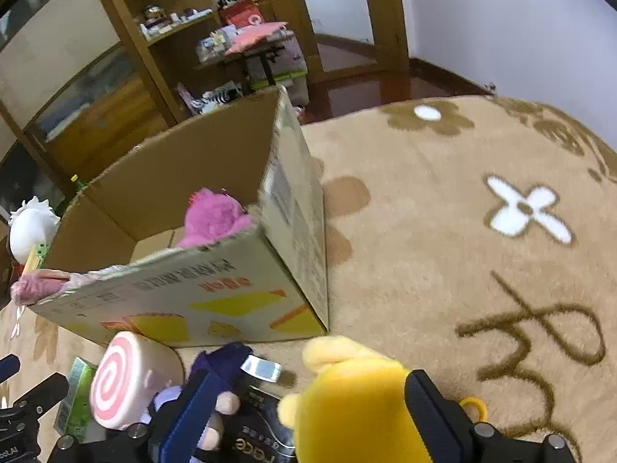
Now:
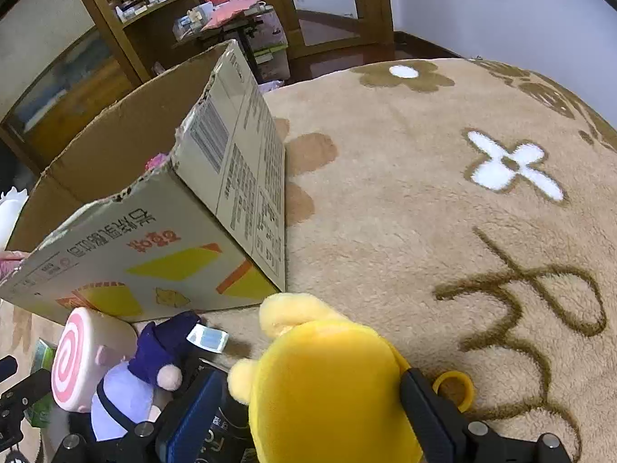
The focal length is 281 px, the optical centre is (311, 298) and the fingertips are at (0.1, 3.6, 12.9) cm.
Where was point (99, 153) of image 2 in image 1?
[138, 183]
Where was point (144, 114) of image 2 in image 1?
[190, 149]
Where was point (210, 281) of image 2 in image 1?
[266, 318]
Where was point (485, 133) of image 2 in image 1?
[502, 178]
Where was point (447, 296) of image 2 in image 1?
[468, 333]
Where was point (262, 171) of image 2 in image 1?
[311, 218]
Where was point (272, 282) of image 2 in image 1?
[321, 321]
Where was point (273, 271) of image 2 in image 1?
[322, 311]
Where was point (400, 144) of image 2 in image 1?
[427, 189]
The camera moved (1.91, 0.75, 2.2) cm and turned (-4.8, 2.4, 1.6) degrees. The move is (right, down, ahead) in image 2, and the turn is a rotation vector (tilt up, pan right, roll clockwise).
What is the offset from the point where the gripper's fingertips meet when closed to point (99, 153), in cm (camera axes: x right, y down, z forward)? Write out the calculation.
Same point in image 1: (138, 183)
Lens distortion: too large to triangulate
Depth by eye ≈ 17.6 cm
Right of the camera ≈ -19.5 cm
Down from the camera ≈ -13.3 cm
Offset = (right, down, depth) − fingertips = (-19.5, -13.3, 17.6) − (0.1, 3.6, 12.9) = (-19.6, -16.9, 4.7) cm
Between the fingers? no
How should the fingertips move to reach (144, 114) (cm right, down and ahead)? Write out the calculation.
Same point in image 1: (190, 149)
Lens distortion: too large to triangulate
Depth by eye ≈ 15.6 cm
Right of the camera ≈ -13.1 cm
Down from the camera ≈ -14.5 cm
Offset = (right, down, depth) − fingertips = (-13.1, -14.5, 15.6) − (0.1, 3.6, 12.9) = (-13.2, -18.1, 2.7) cm
Between the fingers? no
